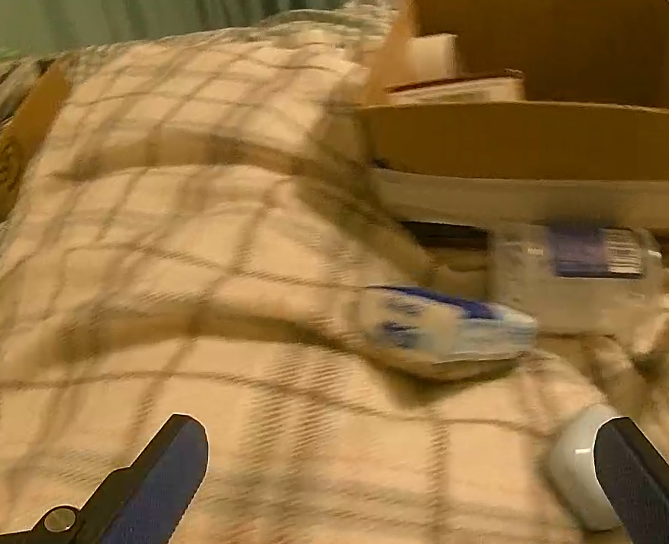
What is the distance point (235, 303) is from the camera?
0.19m

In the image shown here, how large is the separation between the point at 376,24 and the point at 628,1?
27.2cm

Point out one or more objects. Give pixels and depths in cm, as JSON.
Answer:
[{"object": "big box", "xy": [559, 123], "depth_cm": 19.7}, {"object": "white case", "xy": [574, 463], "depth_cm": 14.9}]

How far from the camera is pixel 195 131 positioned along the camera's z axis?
0.956 feet

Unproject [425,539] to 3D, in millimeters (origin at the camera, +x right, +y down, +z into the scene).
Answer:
(25, 81, 124)

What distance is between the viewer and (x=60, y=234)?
0.862ft

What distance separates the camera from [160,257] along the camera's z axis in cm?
21.2

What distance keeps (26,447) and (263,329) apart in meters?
0.12

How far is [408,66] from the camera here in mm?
311

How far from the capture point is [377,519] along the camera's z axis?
0.410ft

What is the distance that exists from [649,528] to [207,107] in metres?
0.34

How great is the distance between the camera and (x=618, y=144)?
194mm

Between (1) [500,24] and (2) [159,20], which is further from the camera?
(2) [159,20]

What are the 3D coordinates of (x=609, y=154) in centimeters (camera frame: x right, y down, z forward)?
(13.5, -6.0, 20.0)

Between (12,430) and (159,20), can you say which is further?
(159,20)

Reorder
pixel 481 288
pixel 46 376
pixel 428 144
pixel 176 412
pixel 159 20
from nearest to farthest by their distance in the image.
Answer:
pixel 176 412
pixel 46 376
pixel 428 144
pixel 481 288
pixel 159 20

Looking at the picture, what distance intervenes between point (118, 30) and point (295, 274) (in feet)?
4.84

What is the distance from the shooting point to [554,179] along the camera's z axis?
0.22 m
